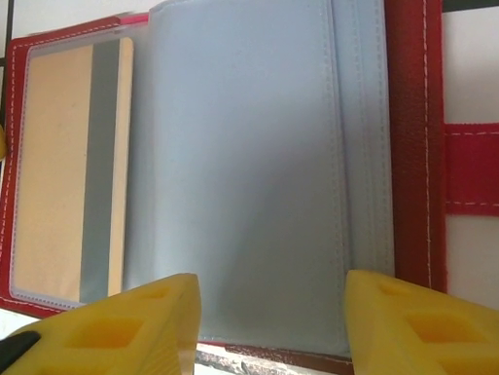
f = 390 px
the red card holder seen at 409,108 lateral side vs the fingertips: Right
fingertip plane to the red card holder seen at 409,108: 20 mm
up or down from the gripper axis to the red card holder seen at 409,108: Up
